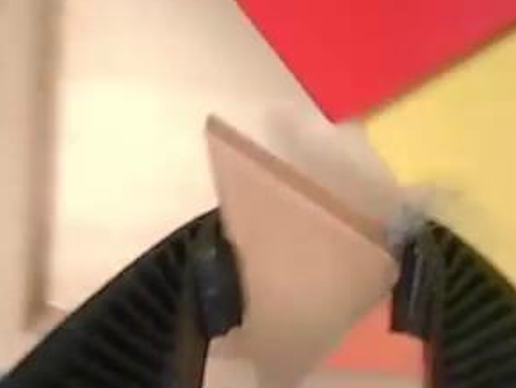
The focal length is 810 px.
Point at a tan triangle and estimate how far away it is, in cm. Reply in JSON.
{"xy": [315, 262], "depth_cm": 12.1}
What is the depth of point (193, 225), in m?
0.121
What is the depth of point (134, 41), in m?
0.141
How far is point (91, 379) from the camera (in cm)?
9.0
